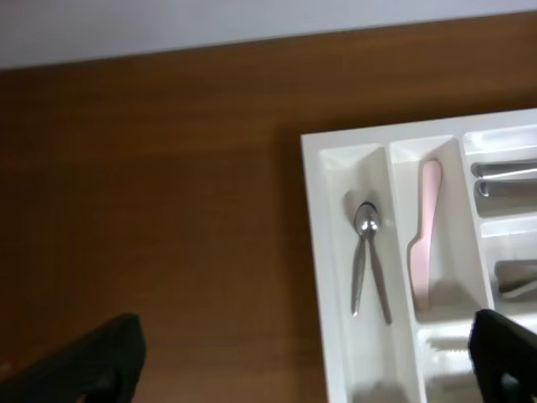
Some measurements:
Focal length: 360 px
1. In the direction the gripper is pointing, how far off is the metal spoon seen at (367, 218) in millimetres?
Close to 305 mm.
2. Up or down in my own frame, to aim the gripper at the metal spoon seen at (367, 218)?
The gripper should go down.
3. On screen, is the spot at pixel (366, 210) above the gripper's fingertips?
Yes.
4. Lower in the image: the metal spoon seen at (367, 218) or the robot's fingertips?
In the image, the robot's fingertips appear lower than the metal spoon seen at (367, 218).
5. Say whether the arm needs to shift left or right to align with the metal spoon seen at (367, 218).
For the metal spoon seen at (367, 218), it's right.
